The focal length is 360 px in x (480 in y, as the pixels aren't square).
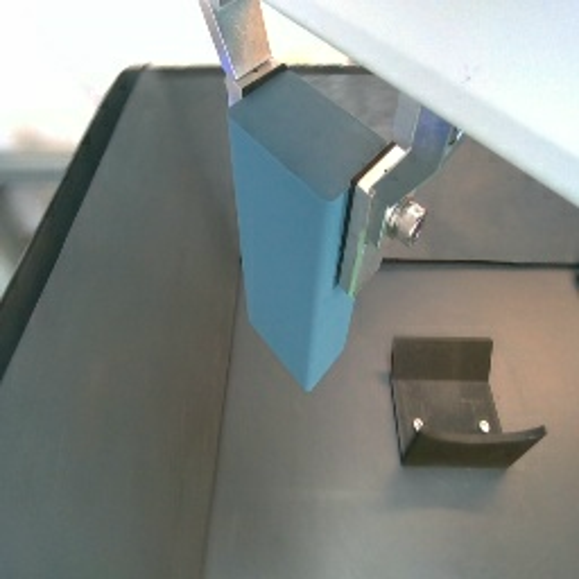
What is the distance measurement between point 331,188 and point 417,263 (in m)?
0.459

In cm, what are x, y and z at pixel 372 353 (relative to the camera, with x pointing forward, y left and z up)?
(46.2, -11.6, -6.1)

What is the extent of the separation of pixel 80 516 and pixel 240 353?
227 millimetres

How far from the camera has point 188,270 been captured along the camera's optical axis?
0.444 meters

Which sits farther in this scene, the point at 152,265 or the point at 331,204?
the point at 152,265

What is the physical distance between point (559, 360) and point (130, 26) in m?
0.795

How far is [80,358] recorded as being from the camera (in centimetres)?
31.4

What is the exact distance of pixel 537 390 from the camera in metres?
0.432

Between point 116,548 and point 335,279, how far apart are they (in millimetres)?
274

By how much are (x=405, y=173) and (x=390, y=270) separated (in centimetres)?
43.8

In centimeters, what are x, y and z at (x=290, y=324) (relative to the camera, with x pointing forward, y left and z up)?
(16.8, -0.4, -1.2)

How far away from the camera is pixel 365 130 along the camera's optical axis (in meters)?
0.128

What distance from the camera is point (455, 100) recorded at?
0.067 meters

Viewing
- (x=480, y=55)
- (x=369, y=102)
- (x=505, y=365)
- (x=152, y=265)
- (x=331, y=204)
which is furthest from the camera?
(x=369, y=102)

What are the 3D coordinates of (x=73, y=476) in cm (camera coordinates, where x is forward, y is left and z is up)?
(28.3, 16.9, -11.2)

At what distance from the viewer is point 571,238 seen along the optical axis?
508 millimetres

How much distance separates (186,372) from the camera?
397 millimetres

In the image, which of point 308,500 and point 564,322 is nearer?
point 308,500

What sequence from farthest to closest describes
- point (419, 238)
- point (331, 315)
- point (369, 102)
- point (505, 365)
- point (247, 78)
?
point (369, 102)
point (419, 238)
point (505, 365)
point (331, 315)
point (247, 78)

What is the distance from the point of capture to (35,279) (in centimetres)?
31.2

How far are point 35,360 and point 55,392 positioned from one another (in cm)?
2.5

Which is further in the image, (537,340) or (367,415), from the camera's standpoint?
(537,340)

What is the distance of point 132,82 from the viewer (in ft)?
1.610
